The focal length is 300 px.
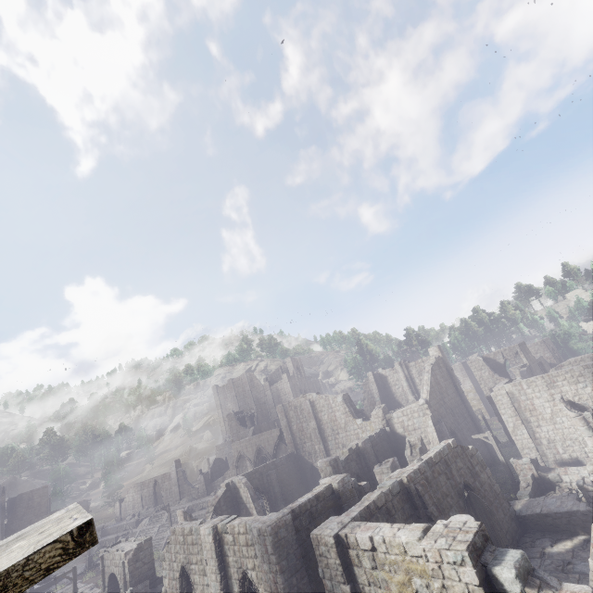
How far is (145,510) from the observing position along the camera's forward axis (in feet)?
163

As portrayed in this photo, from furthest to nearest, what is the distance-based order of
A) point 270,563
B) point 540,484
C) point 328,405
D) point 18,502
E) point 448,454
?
point 18,502 → point 328,405 → point 540,484 → point 448,454 → point 270,563

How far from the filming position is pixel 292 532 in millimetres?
13039

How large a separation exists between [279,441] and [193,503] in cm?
1656

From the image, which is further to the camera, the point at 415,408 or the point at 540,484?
the point at 415,408

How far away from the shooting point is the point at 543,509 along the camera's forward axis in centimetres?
1667

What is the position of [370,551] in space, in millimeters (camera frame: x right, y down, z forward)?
(2302, 7977, 9266)

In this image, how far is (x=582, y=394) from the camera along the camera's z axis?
22.3 metres

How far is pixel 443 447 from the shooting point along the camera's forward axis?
647 inches

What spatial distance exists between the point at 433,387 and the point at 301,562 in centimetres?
2264

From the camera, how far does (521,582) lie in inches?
253

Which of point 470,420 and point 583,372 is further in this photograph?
point 470,420

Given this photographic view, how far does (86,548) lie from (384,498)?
44.7ft

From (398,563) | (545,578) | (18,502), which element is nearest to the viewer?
(545,578)

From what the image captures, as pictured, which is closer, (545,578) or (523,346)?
(545,578)

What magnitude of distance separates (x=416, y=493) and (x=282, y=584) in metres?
6.67

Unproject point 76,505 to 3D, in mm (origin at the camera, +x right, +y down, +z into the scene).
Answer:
(-1534, 1456, 2066)

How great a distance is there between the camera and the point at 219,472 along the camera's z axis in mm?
50094

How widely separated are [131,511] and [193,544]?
154 ft

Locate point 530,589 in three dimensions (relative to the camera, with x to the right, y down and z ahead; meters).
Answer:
(5.01, 6.28, 6.35)

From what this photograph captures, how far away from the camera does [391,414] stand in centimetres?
3008

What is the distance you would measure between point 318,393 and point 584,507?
25140mm

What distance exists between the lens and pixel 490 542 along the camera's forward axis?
24.9 feet
